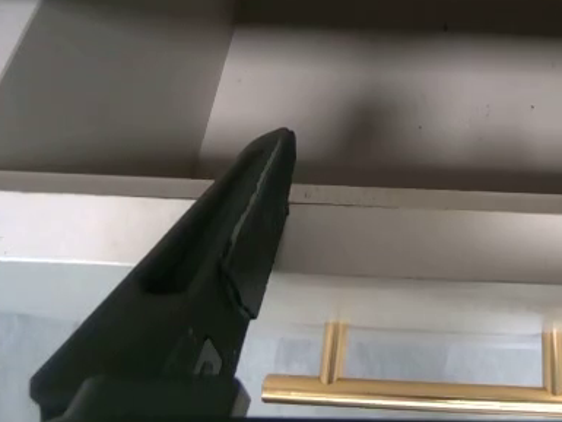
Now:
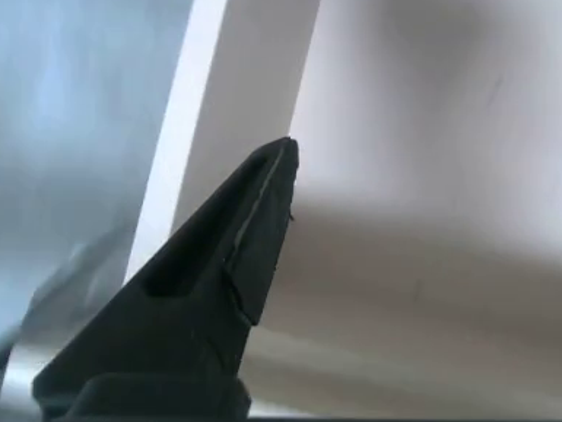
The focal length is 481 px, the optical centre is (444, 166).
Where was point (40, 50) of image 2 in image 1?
out of view
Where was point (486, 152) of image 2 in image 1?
out of view
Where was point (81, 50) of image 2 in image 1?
out of view
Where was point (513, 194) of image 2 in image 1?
out of view
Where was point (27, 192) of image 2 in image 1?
out of view
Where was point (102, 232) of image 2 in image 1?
out of view
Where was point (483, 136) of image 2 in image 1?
out of view
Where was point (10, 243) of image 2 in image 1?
out of view
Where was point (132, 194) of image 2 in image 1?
out of view
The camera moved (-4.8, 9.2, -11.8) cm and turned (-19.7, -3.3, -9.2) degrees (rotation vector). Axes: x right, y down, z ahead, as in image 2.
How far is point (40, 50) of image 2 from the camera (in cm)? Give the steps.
Same point in image 1: out of view, so can't triangulate
Depth by eye ≈ 79.7 cm
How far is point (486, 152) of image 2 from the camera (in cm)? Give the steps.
Same point in image 1: out of view, so can't triangulate
Depth by eye ≈ 39.8 cm
